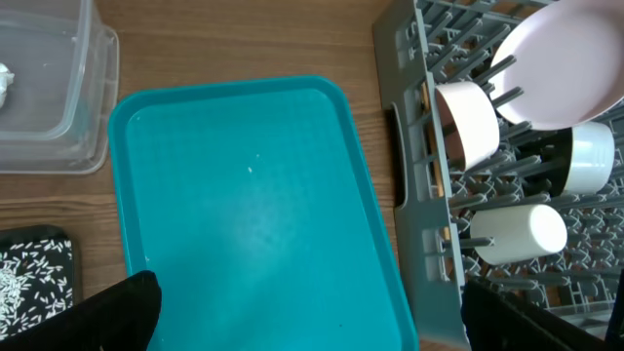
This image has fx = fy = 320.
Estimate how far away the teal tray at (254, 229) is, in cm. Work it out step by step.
True size ≈ 30.8 cm
Edges: (122, 236), (379, 210)
Size in pixels = √((379 − 122)² + (236 − 210)²) = 258 px
Distance from the camera = focal length × true size ÷ size in pixels = 320 × 30.8 ÷ 258 = 38.2 cm
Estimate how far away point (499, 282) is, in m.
0.426
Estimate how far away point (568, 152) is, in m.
0.420
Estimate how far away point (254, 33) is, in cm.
45.8
